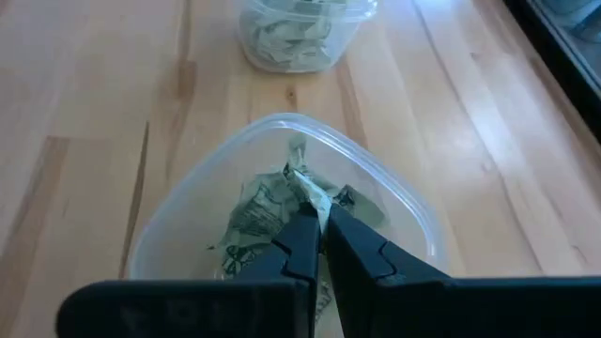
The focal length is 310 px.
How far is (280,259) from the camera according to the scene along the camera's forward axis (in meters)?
0.066

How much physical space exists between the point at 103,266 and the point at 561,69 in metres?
0.406

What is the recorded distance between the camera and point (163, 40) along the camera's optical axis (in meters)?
0.198

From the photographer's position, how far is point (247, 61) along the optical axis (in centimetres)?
20.7

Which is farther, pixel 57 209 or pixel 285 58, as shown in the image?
pixel 285 58

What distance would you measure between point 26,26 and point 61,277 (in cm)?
15.1

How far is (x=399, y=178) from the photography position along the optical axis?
19.0 centimetres

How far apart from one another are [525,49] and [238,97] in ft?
1.023

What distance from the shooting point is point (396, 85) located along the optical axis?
0.768 feet

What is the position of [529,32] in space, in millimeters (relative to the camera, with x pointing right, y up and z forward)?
(252, 147, 330)

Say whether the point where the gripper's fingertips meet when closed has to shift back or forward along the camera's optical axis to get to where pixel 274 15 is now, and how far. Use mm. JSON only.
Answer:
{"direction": "forward", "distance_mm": 49}

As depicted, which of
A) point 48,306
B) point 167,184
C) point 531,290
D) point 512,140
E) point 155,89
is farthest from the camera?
point 512,140

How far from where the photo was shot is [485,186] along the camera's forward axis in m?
0.205

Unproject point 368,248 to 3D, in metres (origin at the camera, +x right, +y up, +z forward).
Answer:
(0.017, -0.019, 0.073)

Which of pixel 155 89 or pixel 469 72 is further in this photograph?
pixel 469 72

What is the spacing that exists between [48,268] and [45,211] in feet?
0.082

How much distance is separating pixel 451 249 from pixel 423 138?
0.077m

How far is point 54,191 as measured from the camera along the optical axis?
137 mm

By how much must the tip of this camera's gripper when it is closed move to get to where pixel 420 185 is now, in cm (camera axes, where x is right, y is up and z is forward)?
(6.6, 0.7, 8.2)

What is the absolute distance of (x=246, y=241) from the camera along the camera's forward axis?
10.5cm

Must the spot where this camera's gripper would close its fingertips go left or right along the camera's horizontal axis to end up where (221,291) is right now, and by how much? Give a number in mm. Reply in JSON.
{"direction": "left", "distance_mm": 19}

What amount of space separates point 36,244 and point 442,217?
0.204 meters

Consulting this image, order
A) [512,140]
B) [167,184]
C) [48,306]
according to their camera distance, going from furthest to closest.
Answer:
[512,140] → [167,184] → [48,306]

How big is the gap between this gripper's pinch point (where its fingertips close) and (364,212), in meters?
0.015

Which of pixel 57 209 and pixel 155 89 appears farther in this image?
pixel 155 89

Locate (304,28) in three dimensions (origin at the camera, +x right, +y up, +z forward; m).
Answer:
(0.004, 0.077, 0.168)

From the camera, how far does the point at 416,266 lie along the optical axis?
0.213 ft
